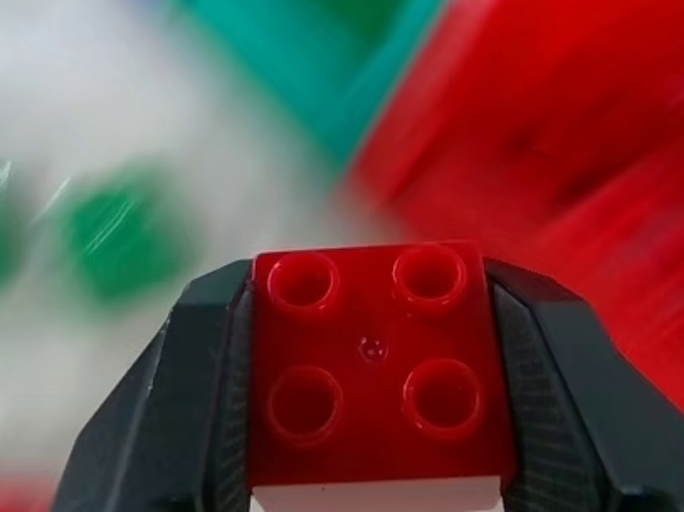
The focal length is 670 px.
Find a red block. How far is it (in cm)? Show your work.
Position in the image: (377, 363)
Endpoints: (381, 247), (381, 480)
Apparent size = 480 - 247 = 233 px
True size ≈ 3.0 cm
Distance = focal length * true size / apparent size = 670 * 3.0 / 233 = 8.6 cm
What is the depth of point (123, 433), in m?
0.06
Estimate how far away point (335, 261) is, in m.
0.09
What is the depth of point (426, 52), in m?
0.15
